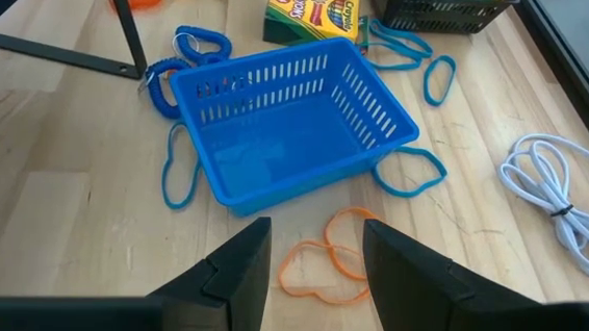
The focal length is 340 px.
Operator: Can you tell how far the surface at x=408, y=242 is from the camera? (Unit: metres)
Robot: 0.085 metres
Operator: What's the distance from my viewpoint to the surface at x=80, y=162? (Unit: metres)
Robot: 0.256 metres
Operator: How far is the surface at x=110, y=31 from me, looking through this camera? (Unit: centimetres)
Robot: 33.4 centimetres
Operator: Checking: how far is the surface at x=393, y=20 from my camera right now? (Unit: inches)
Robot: 15.1 inches
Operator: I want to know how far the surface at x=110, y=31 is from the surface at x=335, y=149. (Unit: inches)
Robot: 9.9 inches
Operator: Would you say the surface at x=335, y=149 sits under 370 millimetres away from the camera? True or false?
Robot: true
